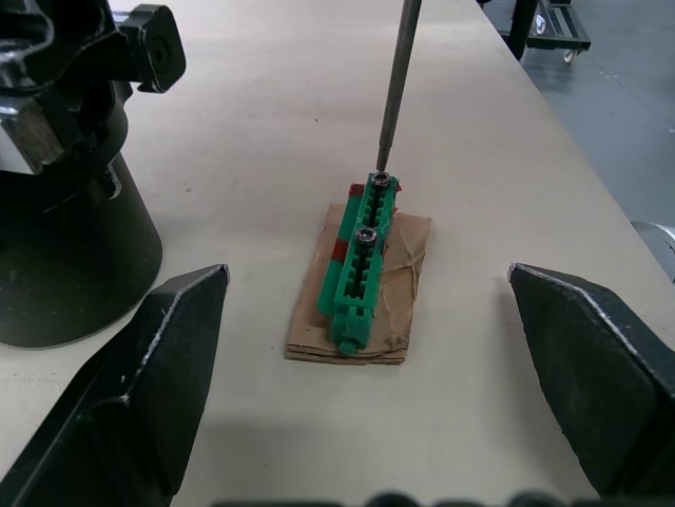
Question: Please determine whether the spot at pixel (x=570, y=392) is closer to the camera than the small green holder at (x=361, y=260).
Answer: yes

Question: Which is at a greater distance from the camera, the spot at pixel (x=595, y=336) or the spot at pixel (x=119, y=213)?
Answer: the spot at pixel (x=119, y=213)

Question: Looking at this photo, is the spot at pixel (x=282, y=59) or the spot at pixel (x=85, y=229) farther from where the picture was taken?
Answer: the spot at pixel (x=282, y=59)

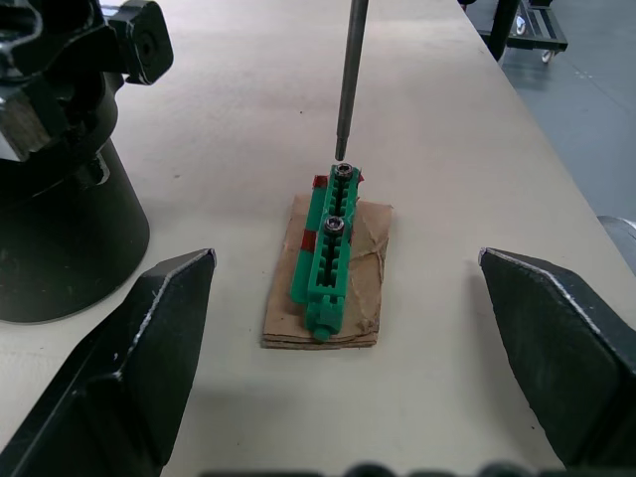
Question: Please determine whether the spot at pixel (x=42, y=113) is closer to the camera than the small green-and-brown box at (x=333, y=249).
Answer: yes

Question: Which is at a greater distance from the camera, the spot at pixel (x=215, y=76) or the spot at pixel (x=49, y=344)?
Answer: the spot at pixel (x=215, y=76)

Question: Looking at this photo, is the spot at pixel (x=361, y=331) or the spot at pixel (x=158, y=333) farther from where the picture was taken?
Answer: the spot at pixel (x=361, y=331)

